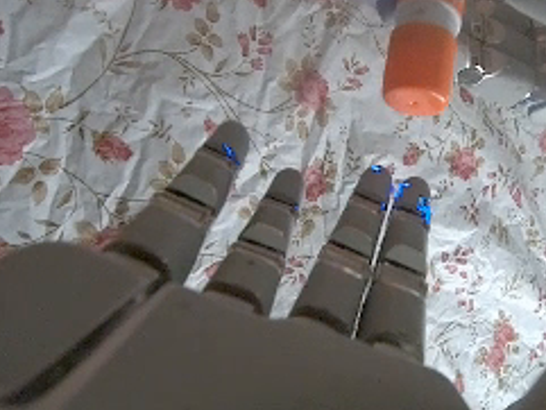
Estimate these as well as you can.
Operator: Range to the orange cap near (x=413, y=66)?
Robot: 184 millimetres
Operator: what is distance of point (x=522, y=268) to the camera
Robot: 930 millimetres
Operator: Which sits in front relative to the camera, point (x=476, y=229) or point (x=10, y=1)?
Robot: Point (x=10, y=1)
